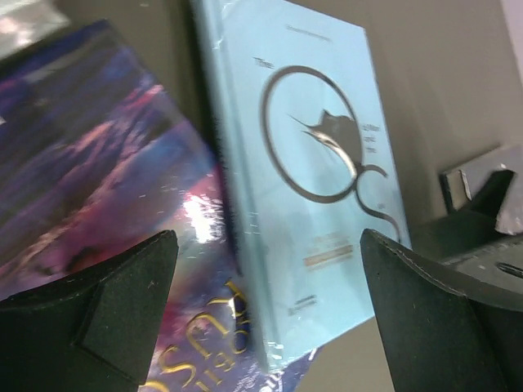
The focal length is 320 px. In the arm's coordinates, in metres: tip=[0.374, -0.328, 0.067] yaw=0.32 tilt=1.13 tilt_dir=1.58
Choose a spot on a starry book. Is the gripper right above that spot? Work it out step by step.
Starry book: pixel (106, 167)
Spot straight below the gripper: (249, 238)
Gap right in the picture ≈ -0.069 m
Gap up in the picture ≈ 0.031 m
Picture right, in the arm's axes = (cos(yaw), sin(yaw)) = (cos(0.32), sin(0.32)) = (0.949, 0.315)
Picture up, in the arm's axes = (-sin(yaw), cos(yaw)) = (-0.315, 0.949)
Move = gap right × picture right + gap up × picture up = -0.069 × (0.949, 0.315) + 0.031 × (-0.315, 0.949) = (-0.075, 0.008) m
Goal = tip + move = (0.374, -0.328) + (-0.075, 0.008) = (0.299, -0.320) m
Length of the move = √((-0.075)² + 0.008²) = 0.075 m
Lined up (within 0.02 m)? 0.075 ≥ 0.02, so no
